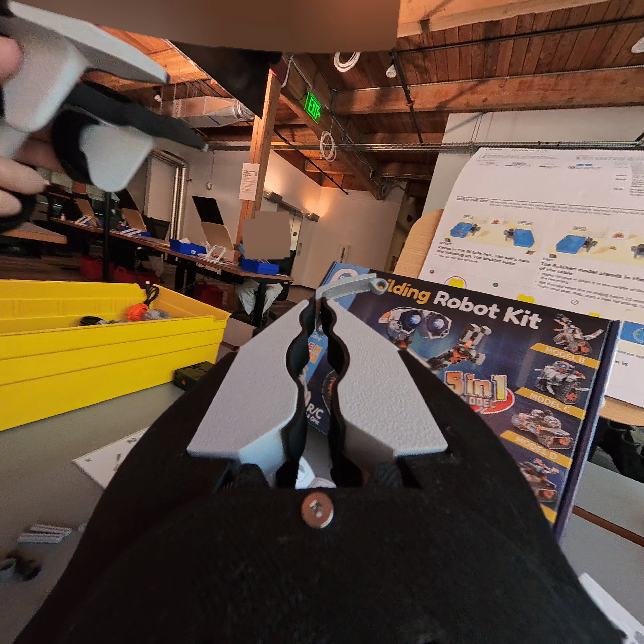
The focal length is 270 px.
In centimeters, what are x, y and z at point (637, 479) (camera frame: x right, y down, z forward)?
(165.2, 82.4, 141.4)

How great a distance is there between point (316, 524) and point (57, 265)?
5652mm

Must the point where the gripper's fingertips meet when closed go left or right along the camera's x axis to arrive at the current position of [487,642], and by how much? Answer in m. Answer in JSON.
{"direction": "right", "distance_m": 0.024}

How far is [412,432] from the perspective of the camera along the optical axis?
0.068 m

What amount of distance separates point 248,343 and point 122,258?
13.344 ft

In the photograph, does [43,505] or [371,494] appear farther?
[43,505]

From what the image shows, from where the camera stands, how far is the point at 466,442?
0.216 ft

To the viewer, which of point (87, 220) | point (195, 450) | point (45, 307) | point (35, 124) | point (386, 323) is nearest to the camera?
point (195, 450)

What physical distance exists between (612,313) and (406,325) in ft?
0.789

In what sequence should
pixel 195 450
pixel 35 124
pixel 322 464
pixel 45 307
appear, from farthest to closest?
pixel 45 307 > pixel 322 464 > pixel 35 124 > pixel 195 450

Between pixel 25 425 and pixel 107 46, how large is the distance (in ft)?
1.081

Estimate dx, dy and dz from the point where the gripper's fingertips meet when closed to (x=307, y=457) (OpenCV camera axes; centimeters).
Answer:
(-1.5, 16.6, 15.2)

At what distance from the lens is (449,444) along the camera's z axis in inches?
2.57

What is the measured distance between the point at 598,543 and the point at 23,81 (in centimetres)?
56.7

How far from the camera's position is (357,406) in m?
0.075

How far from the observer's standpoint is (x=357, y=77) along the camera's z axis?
12.195 ft

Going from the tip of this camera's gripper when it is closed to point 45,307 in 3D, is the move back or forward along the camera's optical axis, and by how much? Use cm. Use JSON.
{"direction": "forward", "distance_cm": 24.3}

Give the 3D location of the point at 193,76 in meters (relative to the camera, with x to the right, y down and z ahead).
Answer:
(-1.832, -3.490, 3.838)

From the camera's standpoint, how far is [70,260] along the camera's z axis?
4.657 meters

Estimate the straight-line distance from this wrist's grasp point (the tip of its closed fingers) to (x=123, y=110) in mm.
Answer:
183

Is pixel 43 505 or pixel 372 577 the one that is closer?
pixel 372 577

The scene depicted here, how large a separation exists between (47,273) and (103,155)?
4.829 metres

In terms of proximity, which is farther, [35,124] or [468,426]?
[35,124]

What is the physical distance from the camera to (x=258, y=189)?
11.291ft

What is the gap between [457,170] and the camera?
157.59 inches

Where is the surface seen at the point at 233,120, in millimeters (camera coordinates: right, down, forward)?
(-1322, -3020, 4058)

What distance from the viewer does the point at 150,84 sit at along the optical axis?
4387mm
